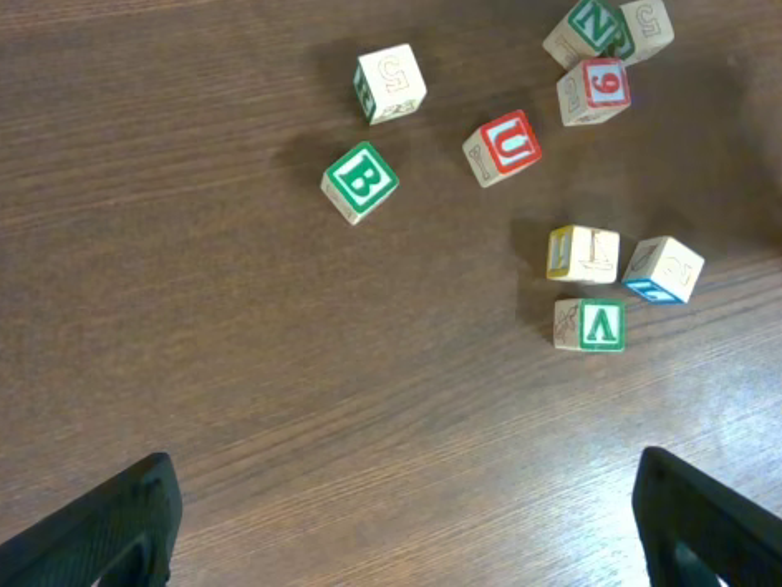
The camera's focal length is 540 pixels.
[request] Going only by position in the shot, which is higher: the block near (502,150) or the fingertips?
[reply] The block near (502,150) is higher in the shot.
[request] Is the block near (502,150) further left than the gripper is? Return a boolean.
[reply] False
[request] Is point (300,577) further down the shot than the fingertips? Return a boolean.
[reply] True.
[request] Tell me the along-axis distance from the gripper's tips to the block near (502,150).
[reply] Around 23.8 centimeters to go.
